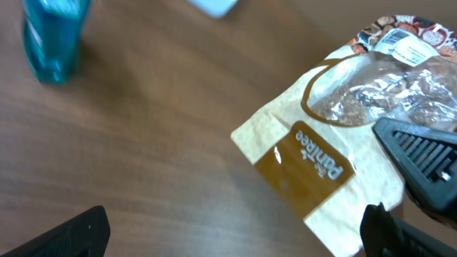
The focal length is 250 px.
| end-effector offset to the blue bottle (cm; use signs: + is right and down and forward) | [-11.0, -7.2, 10.1] |
